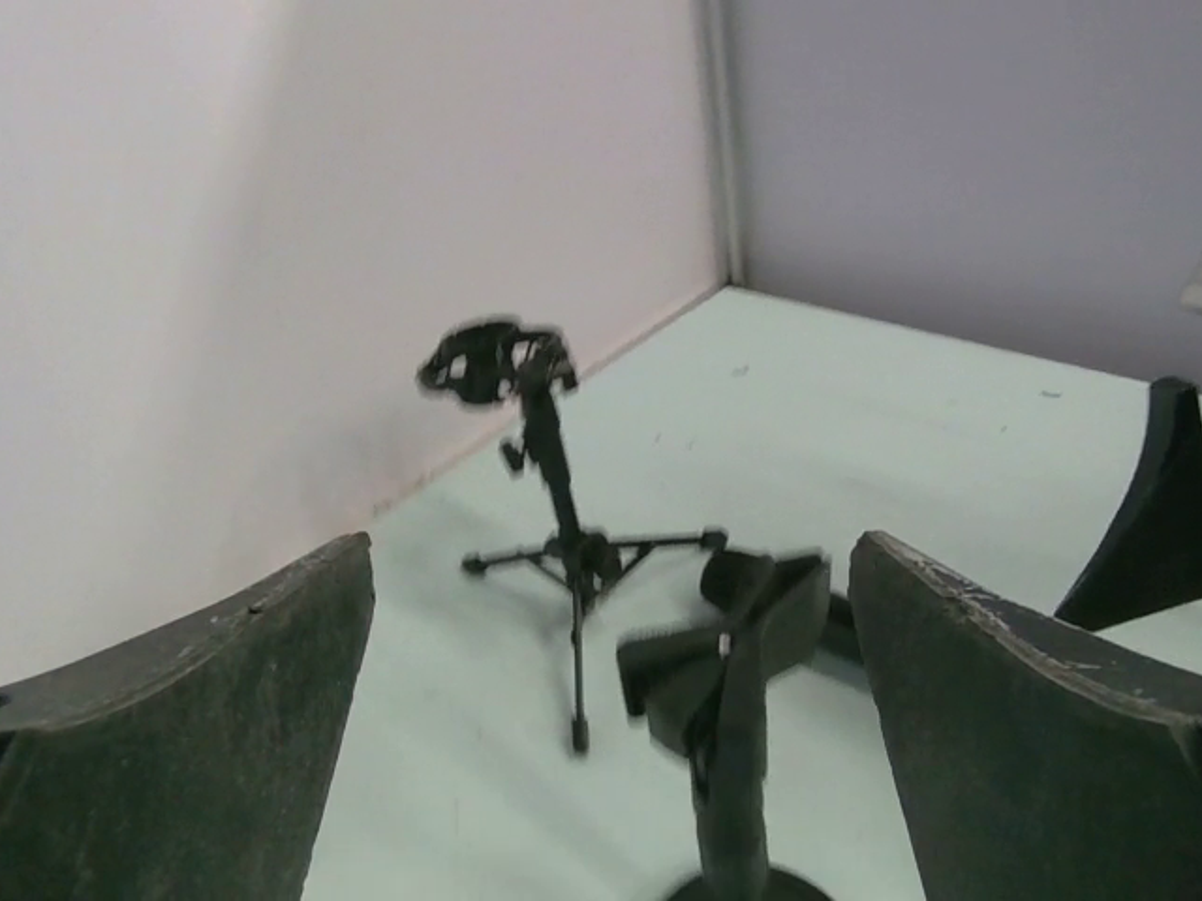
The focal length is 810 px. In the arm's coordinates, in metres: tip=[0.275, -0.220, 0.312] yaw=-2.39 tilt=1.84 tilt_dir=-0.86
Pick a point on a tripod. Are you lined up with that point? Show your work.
Tripod: at (500, 361)
Where the gripper would land if it went straight down: below the image
Offset right in the image ≈ -0.092 m
Offset up in the image ≈ 0.329 m
Image right, in the arm's axes = (cos(yaw), sin(yaw)) = (cos(-2.39), sin(-2.39)) = (-0.731, -0.683)
Image up, in the arm's axes = (-sin(yaw), cos(yaw)) = (0.683, -0.731)
Move = offset right × image right + offset up × image up = -0.092 × (-0.731, -0.683) + 0.329 × (0.683, -0.731) = (0.292, -0.178) m
Target = tip + move = (0.275, -0.220) + (0.292, -0.178) = (0.567, -0.398) m
Length of the move = √(0.292² + (-0.178)²) = 0.342 m
Lined up (within 0.02 m)? 0.342 ≥ 0.02, so no
